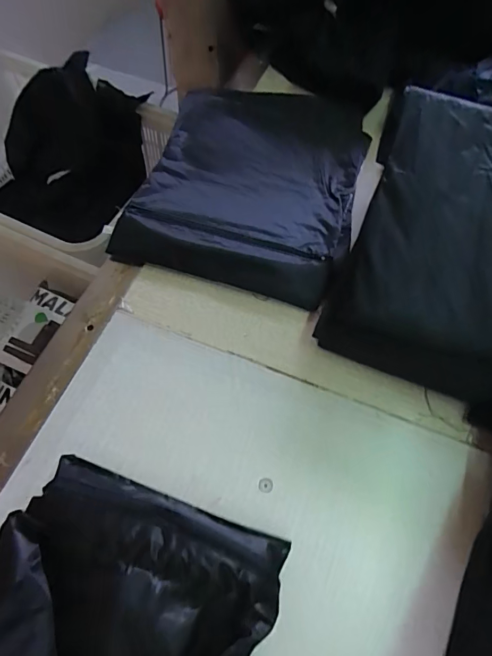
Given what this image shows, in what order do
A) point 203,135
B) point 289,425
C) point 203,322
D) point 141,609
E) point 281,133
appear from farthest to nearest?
1. point 281,133
2. point 203,135
3. point 203,322
4. point 289,425
5. point 141,609

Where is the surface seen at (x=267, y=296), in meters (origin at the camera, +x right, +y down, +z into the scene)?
(0.026, -0.039, 0.514)

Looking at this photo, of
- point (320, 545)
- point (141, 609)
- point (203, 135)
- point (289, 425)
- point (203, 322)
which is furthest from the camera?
point (203, 135)

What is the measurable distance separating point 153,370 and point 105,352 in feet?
0.194

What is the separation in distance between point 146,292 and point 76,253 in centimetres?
60.9

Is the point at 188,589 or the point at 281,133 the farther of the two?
the point at 281,133

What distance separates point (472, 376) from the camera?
436mm

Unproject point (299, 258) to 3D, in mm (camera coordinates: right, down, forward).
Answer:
(67, -87, 521)

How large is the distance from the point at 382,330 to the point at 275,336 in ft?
0.396

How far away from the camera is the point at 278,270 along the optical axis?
0.516m

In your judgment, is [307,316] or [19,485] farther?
[307,316]

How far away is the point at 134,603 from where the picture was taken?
33.5 centimetres

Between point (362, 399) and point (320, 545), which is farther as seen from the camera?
point (362, 399)

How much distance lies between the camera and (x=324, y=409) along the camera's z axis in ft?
1.494

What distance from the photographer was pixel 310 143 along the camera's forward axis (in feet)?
2.220

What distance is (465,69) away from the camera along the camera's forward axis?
629 millimetres

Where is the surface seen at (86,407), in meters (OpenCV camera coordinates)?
(-0.169, 0.084, 0.442)

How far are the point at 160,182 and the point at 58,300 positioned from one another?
0.588m

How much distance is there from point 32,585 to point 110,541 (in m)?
0.062

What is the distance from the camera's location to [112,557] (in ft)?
1.138

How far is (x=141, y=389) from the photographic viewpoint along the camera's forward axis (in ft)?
1.498

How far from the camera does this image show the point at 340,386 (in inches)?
18.30

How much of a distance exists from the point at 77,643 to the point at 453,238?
0.496 meters
